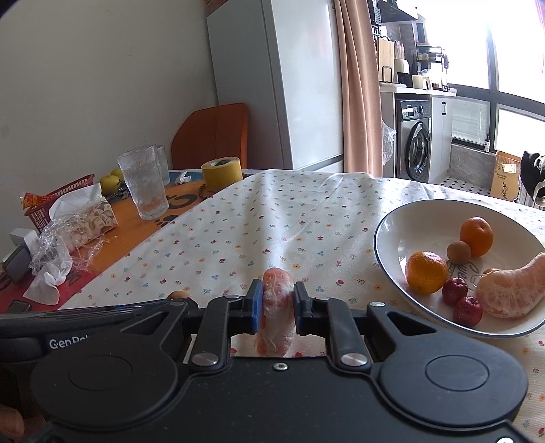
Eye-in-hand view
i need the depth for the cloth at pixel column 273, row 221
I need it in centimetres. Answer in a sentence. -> It's roughly 33.6 cm from the lens.
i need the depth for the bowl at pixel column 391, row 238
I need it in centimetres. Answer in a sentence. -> It's roughly 23.5 cm from the lens.
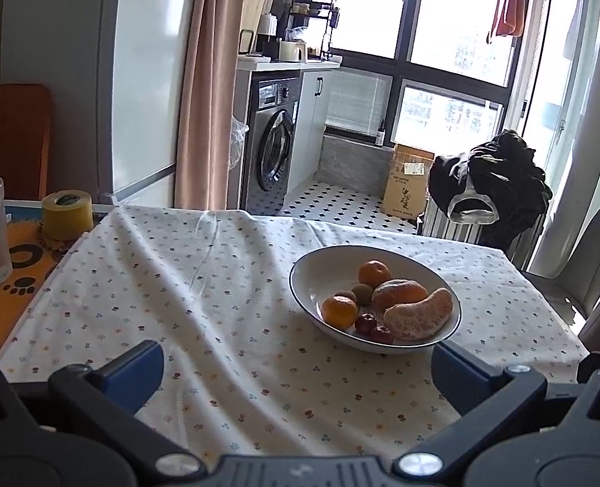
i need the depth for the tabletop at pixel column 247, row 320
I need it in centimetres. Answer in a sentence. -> It's roughly 45.3 cm from the lens.
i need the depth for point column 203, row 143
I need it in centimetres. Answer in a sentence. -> It's roughly 135.4 cm from the lens.
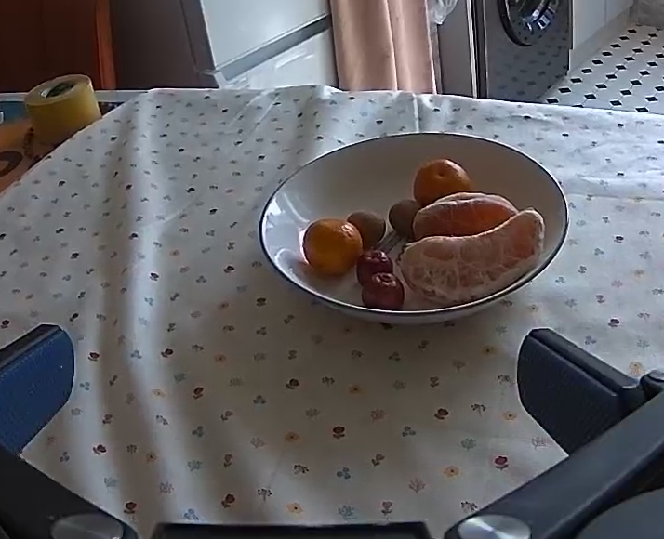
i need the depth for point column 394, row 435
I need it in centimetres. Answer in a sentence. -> It's roughly 36.6 cm from the lens.
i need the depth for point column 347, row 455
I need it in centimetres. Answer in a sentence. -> It's roughly 36.0 cm from the lens.
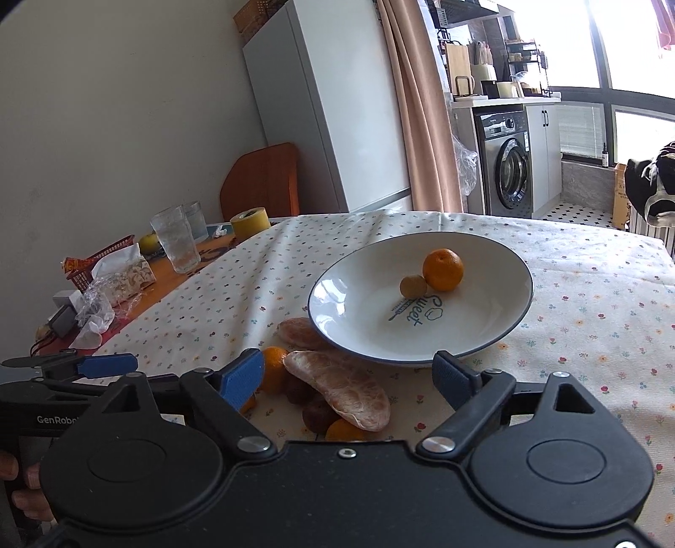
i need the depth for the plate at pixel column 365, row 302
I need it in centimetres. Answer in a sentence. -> It's roughly 32.3 cm from the lens.
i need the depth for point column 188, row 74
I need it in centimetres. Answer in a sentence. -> It's roughly 106.7 cm from the lens.
